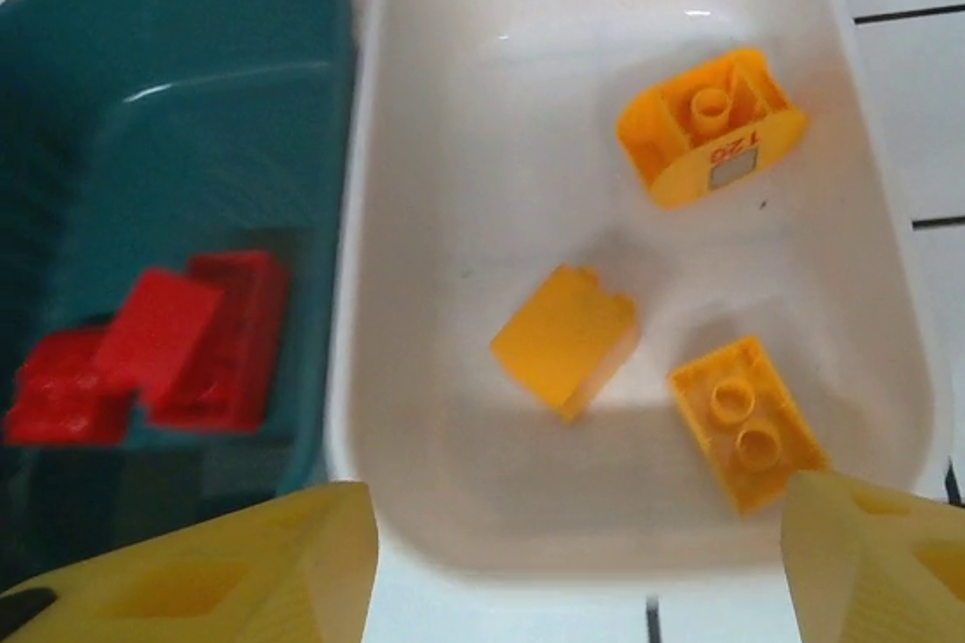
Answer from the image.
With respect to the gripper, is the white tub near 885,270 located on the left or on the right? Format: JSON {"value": "right"}
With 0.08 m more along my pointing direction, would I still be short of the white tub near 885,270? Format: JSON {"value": true}
